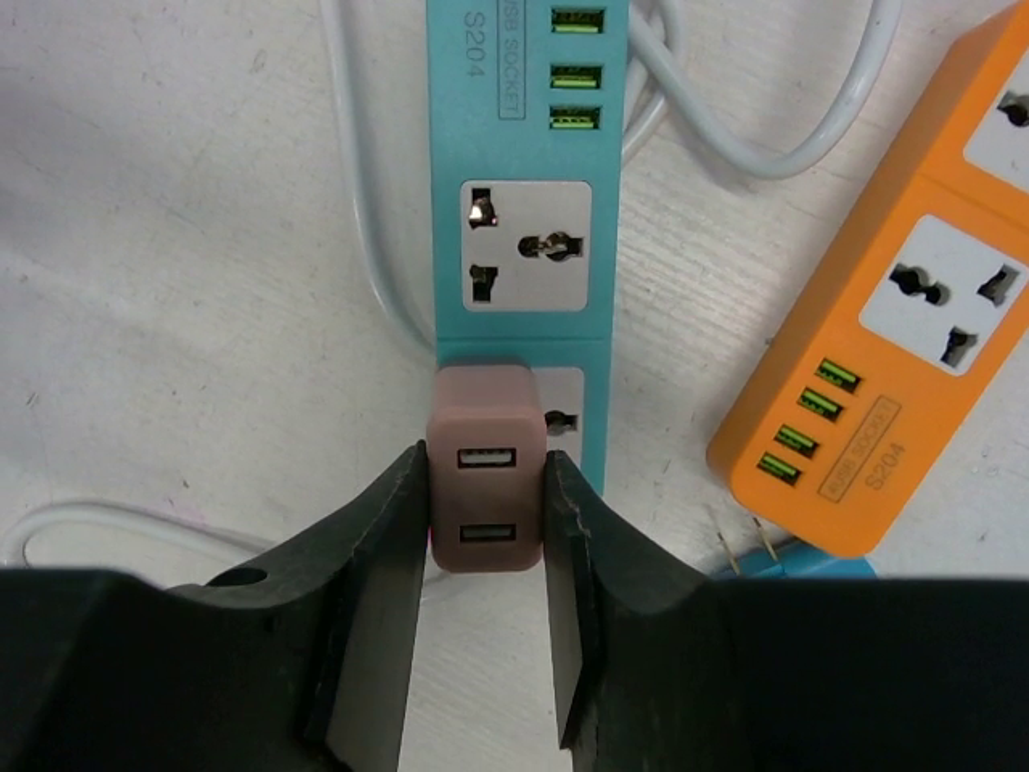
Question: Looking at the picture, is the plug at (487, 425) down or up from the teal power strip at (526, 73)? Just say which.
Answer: down

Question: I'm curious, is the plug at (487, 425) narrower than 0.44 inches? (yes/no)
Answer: no

